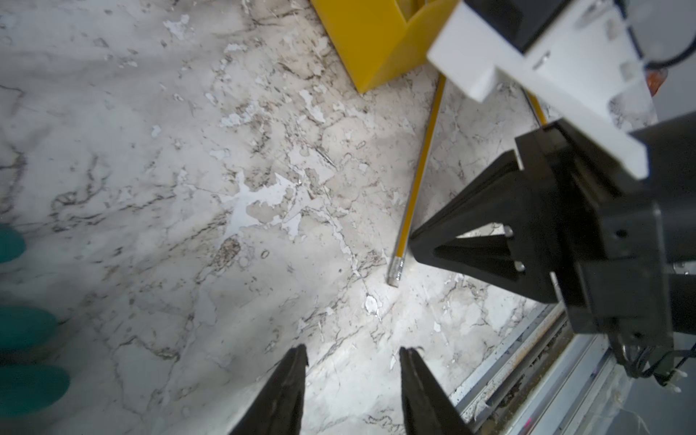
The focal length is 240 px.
### Say which is more distant from the camera: the surface at (141, 61) or the surface at (563, 345).
The surface at (563, 345).

### Please compare the surface at (163, 260) and the surface at (255, 28) and say which is nearer to the camera.
The surface at (163, 260).

### Report the depth value at the surface at (255, 319).
5.3in.

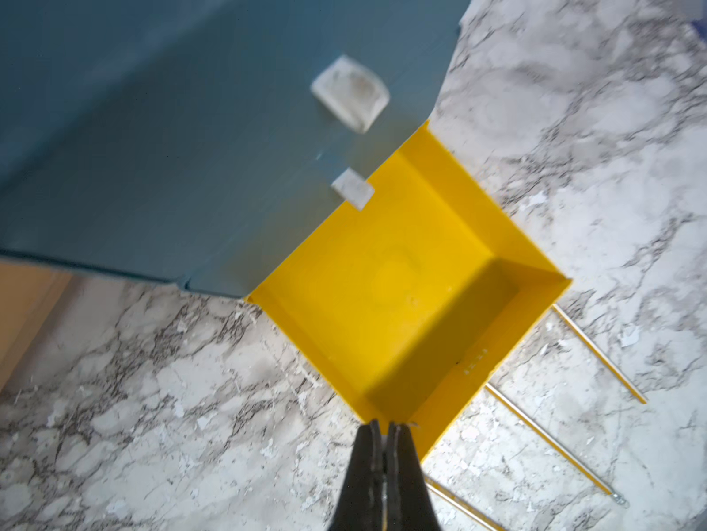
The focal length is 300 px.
### Report the depth value at the surface at (691, 387).
10.3in.

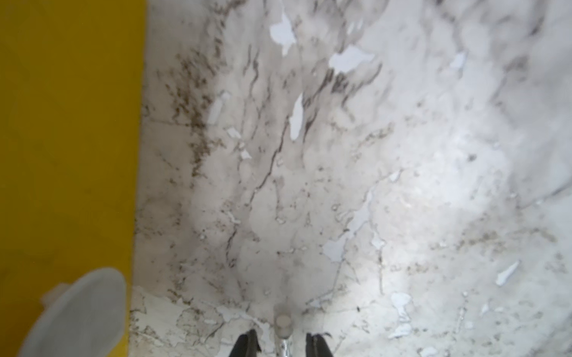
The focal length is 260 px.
### Report the depth value at the surface at (487, 224).
3.4in.

